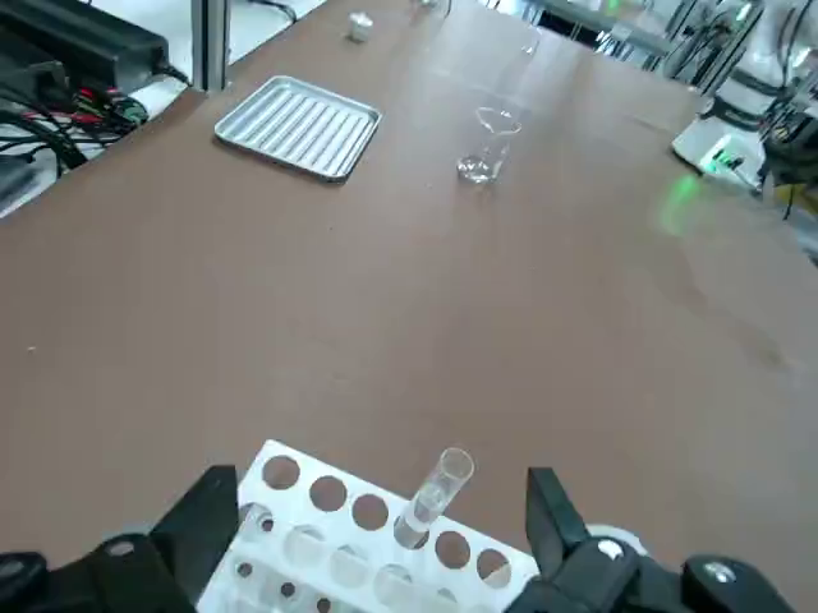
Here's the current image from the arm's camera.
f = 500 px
Relative to the jaws, the side-to-side position of the test tube at (453,471) is 28 mm to the right.
Measured from the camera, the test tube at (453,471) is 256 mm away.
